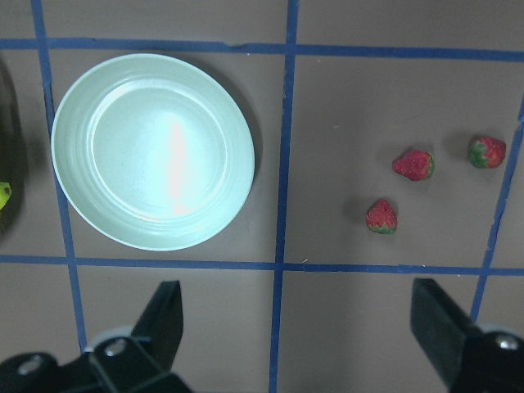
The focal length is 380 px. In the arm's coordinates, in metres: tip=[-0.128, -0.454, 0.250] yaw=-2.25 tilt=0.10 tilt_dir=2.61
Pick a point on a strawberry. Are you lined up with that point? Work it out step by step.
Strawberry: pixel (381, 219)
Spot straight below the gripper: (280, 159)
Offset right in the image ~ 0.102 m
Offset up in the image ~ -0.060 m
Image right, in the arm's axes = (cos(yaw), sin(yaw)) = (cos(-2.25), sin(-2.25)) = (-0.628, -0.778)
Image up, in the arm's axes = (-sin(yaw), cos(yaw)) = (0.778, -0.628)
Move = offset right * image right + offset up * image up = 0.102 * (-0.628, -0.778) + (-0.060) * (0.778, -0.628) = (-0.111, -0.042) m
Target = tip + move = (-0.128, -0.454) + (-0.111, -0.042) = (-0.239, -0.496) m
Distance to move = sqrt((-0.111)**2 + (-0.042)**2) = 0.119 m
Lined up (within 0.02 m)? 0.119 >= 0.02, so no
